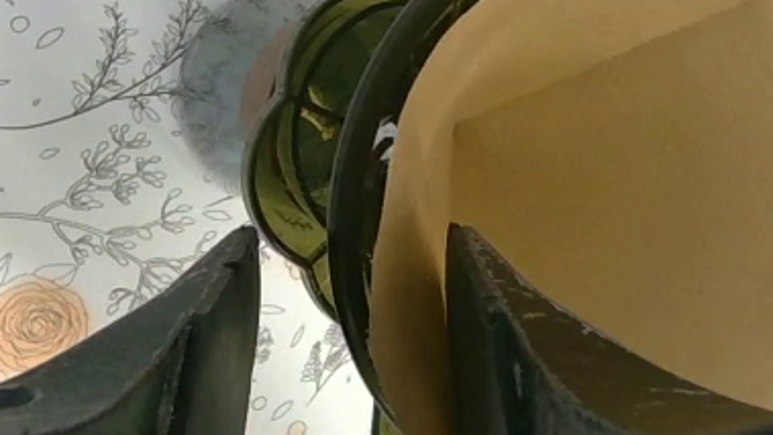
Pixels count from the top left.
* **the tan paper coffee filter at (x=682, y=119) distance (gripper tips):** 0.07 metres
